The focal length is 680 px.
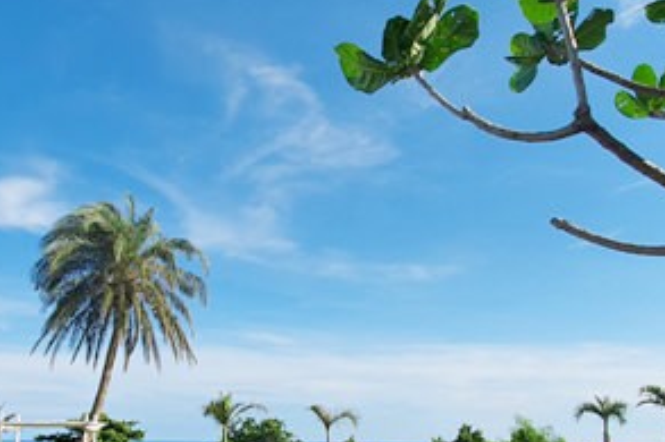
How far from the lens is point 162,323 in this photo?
861 inches

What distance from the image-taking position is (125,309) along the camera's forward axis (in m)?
21.2

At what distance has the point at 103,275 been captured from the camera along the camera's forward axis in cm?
2108

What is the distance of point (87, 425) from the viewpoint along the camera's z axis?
1648 cm
